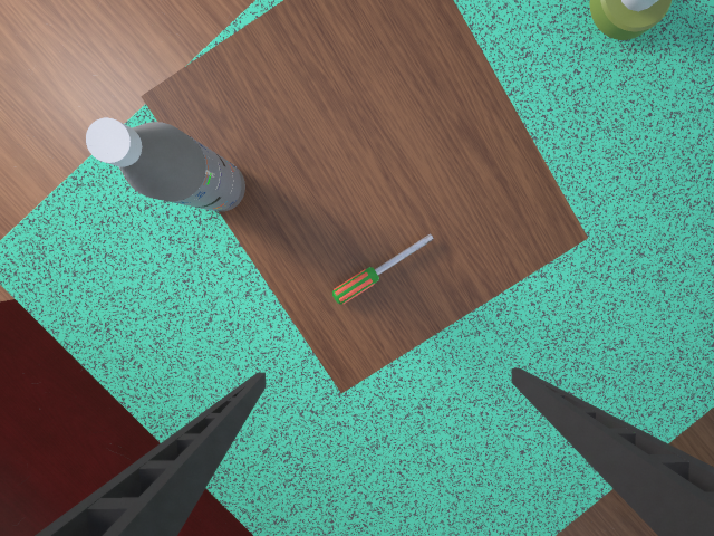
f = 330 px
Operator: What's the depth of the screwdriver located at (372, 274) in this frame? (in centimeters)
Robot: 41.7 centimeters
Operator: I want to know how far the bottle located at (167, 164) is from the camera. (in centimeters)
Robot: 26.6 centimeters
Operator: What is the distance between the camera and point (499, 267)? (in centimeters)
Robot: 44.2 centimeters
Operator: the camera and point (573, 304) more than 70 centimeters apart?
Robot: no
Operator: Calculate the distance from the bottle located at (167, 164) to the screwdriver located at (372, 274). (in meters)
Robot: 0.245 meters
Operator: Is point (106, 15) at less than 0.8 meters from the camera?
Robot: no
